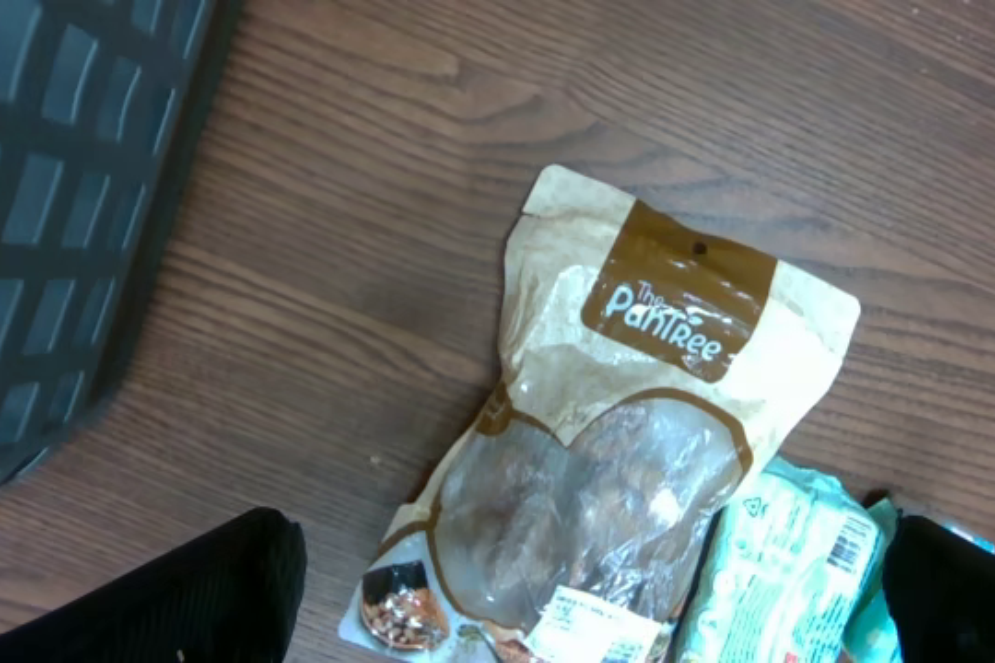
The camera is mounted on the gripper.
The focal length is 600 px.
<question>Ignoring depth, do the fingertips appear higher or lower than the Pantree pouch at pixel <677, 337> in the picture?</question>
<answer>Lower</answer>
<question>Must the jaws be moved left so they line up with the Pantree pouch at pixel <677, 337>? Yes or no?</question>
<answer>No</answer>
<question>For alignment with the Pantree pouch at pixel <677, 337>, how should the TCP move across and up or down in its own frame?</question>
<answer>1.5 inches to the right, then 1.6 inches down</answer>
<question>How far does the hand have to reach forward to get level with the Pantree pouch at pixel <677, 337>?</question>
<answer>6.1 inches</answer>
